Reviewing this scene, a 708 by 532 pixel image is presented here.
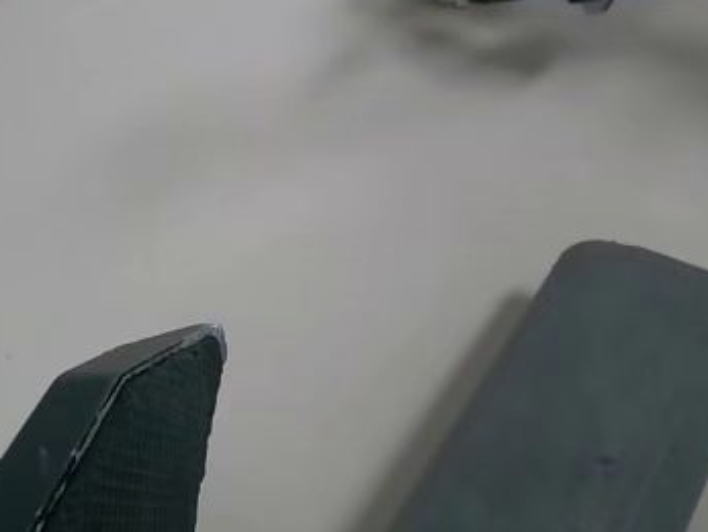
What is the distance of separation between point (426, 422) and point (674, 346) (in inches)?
2.75

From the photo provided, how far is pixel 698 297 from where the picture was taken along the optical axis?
202 millimetres

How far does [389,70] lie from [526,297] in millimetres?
134

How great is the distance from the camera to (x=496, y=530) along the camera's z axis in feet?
0.556

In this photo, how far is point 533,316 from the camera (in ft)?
0.708

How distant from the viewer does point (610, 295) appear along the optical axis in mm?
208

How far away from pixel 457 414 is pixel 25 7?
324 millimetres

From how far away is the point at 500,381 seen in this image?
0.202 m

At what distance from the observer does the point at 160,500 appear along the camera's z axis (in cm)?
8.3

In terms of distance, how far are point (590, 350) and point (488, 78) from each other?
0.160 m

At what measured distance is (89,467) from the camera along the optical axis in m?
0.069

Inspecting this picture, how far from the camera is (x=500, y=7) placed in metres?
0.357

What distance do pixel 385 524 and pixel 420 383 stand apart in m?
0.043

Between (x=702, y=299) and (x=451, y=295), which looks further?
(x=451, y=295)

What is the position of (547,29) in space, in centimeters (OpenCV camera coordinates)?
(8.3, -10.2, 34.1)

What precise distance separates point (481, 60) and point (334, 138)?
7.3cm

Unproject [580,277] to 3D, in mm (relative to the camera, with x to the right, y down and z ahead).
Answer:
(62, 3, 218)

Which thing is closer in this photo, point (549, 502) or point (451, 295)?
point (549, 502)

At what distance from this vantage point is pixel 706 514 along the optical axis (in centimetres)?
19.6

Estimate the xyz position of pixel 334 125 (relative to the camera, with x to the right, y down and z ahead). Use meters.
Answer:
(-0.007, -0.054, 0.317)
